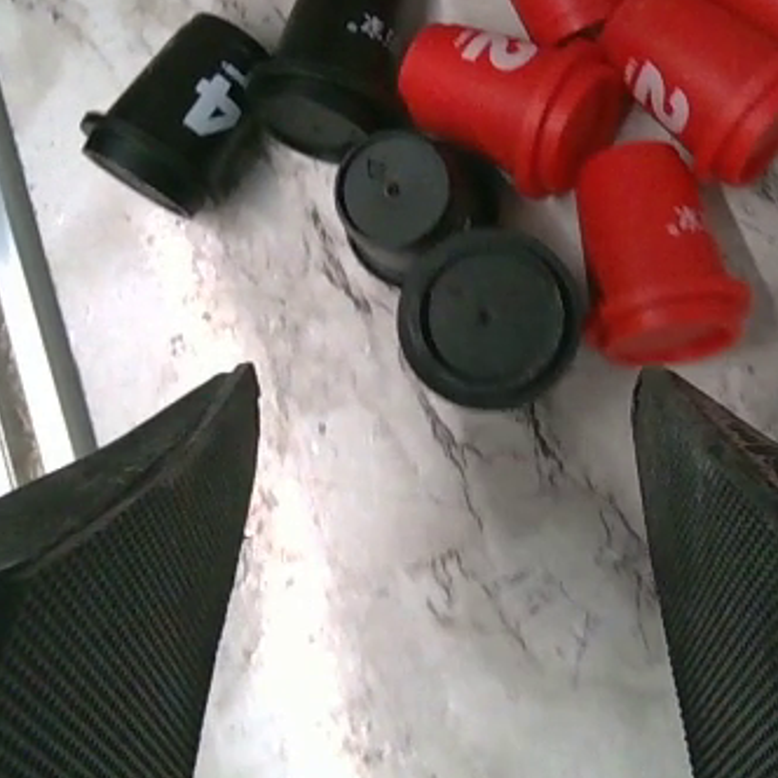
If you stuck a marker halfway between the red coffee capsule located at <671, 305> and the black coffee capsule located at <181, 141>, which side of the marker would the red coffee capsule located at <671, 305> be on, left or right?

right

If you nudge a selection box from the black coffee capsule located at <181, 141> to the red coffee capsule located at <671, 305> on this image using arrow keys, do you press right or left?

right

